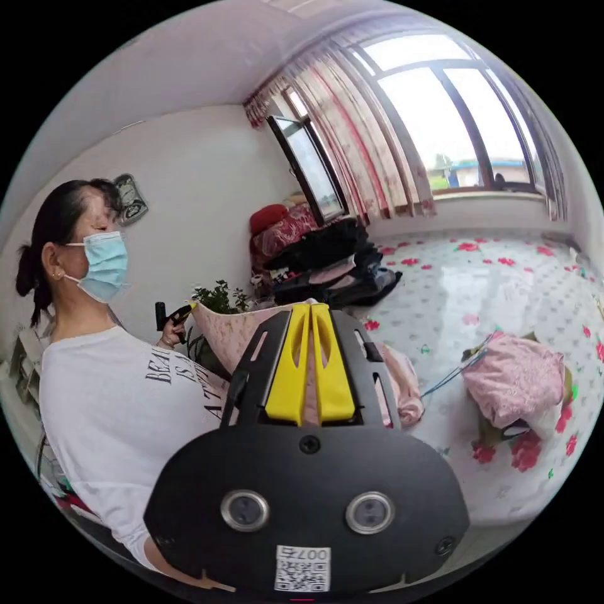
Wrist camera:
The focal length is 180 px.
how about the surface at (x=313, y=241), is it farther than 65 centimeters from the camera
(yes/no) Yes.
